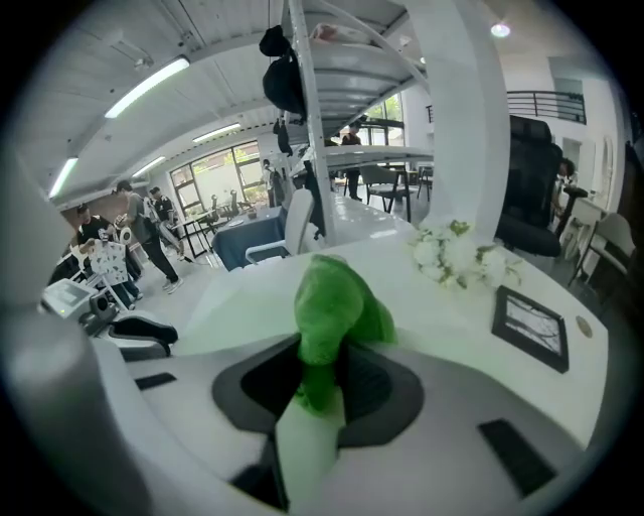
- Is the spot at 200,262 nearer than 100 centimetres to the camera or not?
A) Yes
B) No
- B)
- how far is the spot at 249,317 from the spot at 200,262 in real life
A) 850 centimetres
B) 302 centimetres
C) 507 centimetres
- B)
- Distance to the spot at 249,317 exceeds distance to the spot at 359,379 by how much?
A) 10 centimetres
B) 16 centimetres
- B)
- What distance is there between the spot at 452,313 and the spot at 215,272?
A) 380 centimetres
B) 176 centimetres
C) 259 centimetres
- C)
